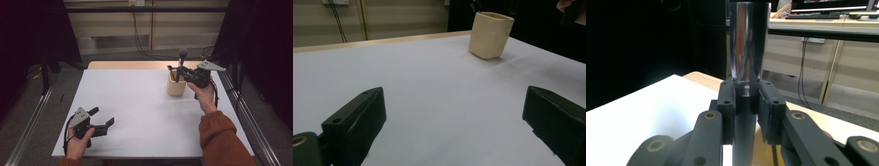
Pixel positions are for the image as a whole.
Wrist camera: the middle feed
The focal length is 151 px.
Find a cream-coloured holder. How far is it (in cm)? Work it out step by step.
Location: (490, 34)
Endpoints: (471, 31), (506, 40)
Size in the image = √((506 - 471)² + (40 - 31)²) = 36 px
Real size ≈ 9.7 cm
Depth = focal length · real size / size in the image = 151 · 9.7 / 36 = 40.7 cm
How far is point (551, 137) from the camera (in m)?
0.073
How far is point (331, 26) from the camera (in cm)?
119.1
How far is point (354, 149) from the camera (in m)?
0.061
